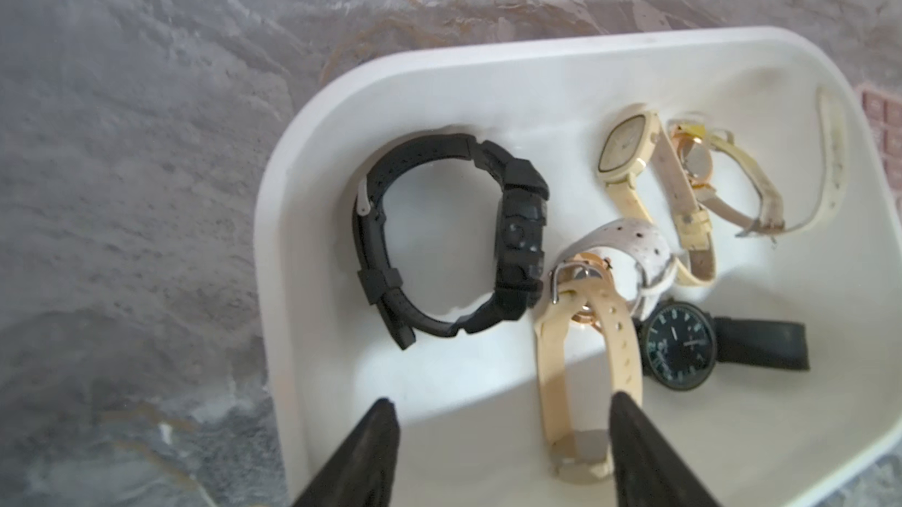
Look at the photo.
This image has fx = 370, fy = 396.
TCP line-up move for the chunky black watch @ x=525, y=190 ... Right by 0.008m, up by 0.033m
the chunky black watch @ x=525, y=190 ahead of fingertips along the gripper's pointing direction ... 0.056m
Euclidean distance to the beige watch @ x=638, y=145 from fingertips ... 0.120m
Euclidean distance to the slim black watch @ x=689, y=340 from fingertips ... 0.125m
